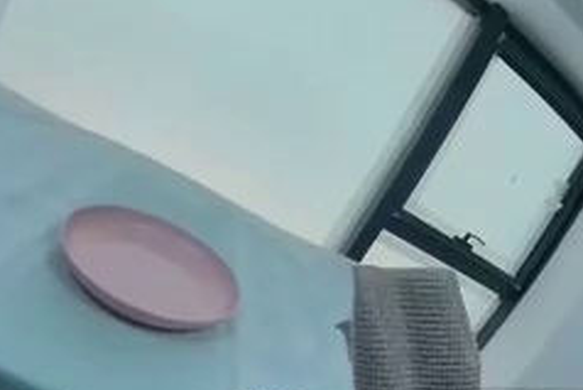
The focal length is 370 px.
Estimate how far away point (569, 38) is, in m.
1.013
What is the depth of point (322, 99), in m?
1.294
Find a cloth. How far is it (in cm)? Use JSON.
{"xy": [412, 337], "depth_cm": 12.1}
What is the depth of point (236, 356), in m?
0.427
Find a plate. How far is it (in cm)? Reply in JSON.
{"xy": [148, 266], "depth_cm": 49.7}
